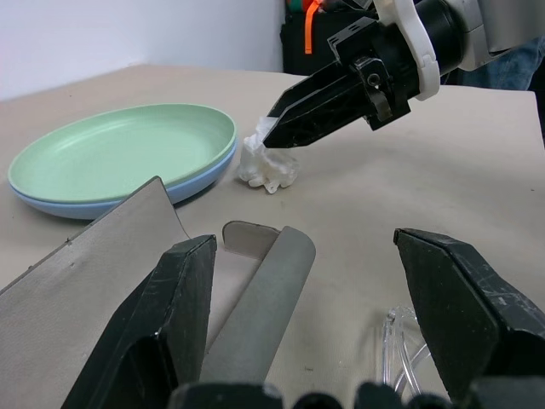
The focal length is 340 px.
Question: Can you see whether the point at <385, 60> or the point at <17, 177> is farther from the camera? Tell me briefly.
Answer: Farther: the point at <17, 177>

Question: Can you see whether the point at <122, 275> or the point at <21, 319> is farther from the camera? Tell me briefly.
Answer: Farther: the point at <122, 275>

Question: Can you see whether the point at <216, 138> or the point at <250, 275> is farther from the camera? Tell me briefly.
Answer: Farther: the point at <216, 138>

Question: So how far away from us is the point at <100, 143> in this picture? Give it in cm. Answer in a sentence.
Answer: Its depth is about 35.0 cm.

Question: How much distance lies between the point at <100, 143> and the point at <122, 275>, point to point? Give it in cm. Tell me briefly.
Answer: 22.7 cm or so.

